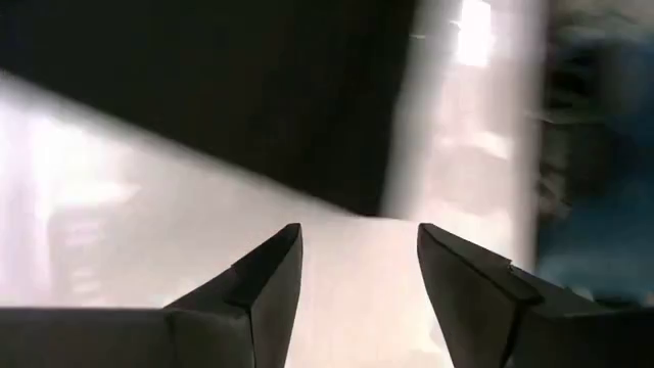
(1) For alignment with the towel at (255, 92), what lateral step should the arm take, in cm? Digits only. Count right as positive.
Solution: -4
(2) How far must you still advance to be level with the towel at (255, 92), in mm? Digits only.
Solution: 56
